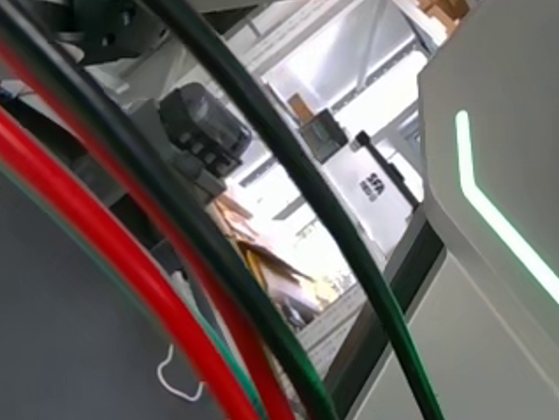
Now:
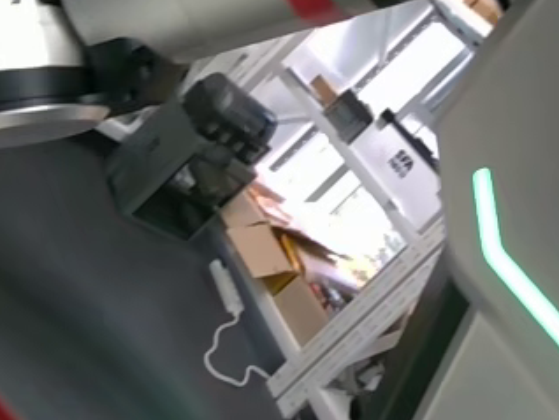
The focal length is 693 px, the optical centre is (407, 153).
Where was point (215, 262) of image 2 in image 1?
[176, 274]
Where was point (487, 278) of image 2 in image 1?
[462, 212]
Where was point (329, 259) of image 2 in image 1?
[293, 278]
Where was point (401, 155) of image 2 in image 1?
[373, 178]
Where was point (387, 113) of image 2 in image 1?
[362, 135]
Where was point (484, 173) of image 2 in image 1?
[464, 115]
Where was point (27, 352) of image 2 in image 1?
out of view
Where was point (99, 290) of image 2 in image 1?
[55, 292]
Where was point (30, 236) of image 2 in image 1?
out of view
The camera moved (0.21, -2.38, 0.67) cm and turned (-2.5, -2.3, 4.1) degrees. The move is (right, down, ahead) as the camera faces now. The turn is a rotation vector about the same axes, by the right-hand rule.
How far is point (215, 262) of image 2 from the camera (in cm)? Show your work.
Same point in image 1: (176, 274)
Lens distortion: small
Corrected for the turn = (176, 274) rotated by (2.5, 2.3, -4.1) degrees = (216, 257)
Parallax in y = 257 - 262 = -5 px, too small to triangulate
Depth by eye: about 320.5 cm
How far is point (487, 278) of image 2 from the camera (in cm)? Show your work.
Same point in image 1: (462, 212)
Lens distortion: small
Corrected for the turn = (462, 212) rotated by (2.5, 2.3, -4.1) degrees = (493, 177)
Parallax in y = 177 - 278 = -101 px
Pixels from centre = 177 - 153 = 24 px
Depth = (focal length * move down - pixels from centre * move ahead) / parallax = (693 * (-2.38) - 24 * 0.67) / (-101) = (-1649.34 - 16.08) / (-101) = -1665.42 / (-101) = 16.5 cm
